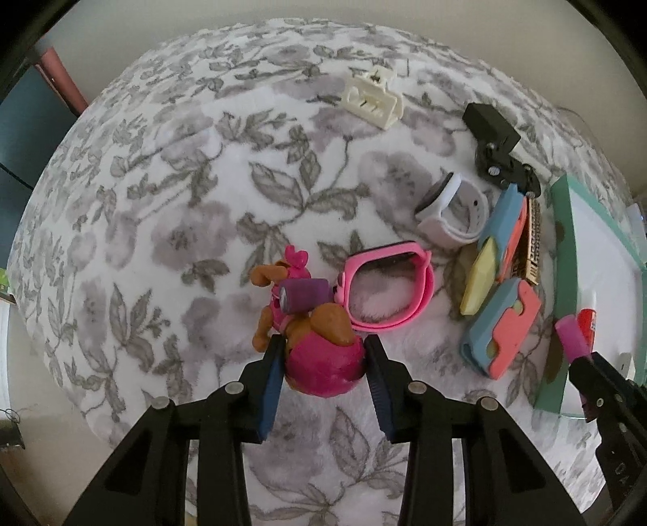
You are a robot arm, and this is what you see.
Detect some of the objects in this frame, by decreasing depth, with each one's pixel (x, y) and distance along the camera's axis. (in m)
1. white plastic clip: [367, 96], 0.171 m
2. white smartwatch: [453, 213], 0.168 m
3. black plastic part: [487, 124], 0.163 m
4. black plastic part: [512, 170], 0.153 m
5. pink wristband: [423, 289], 0.142 m
6. blue and yellow cutter: [493, 339], 0.128 m
7. blue and yellow cutter: [497, 242], 0.127 m

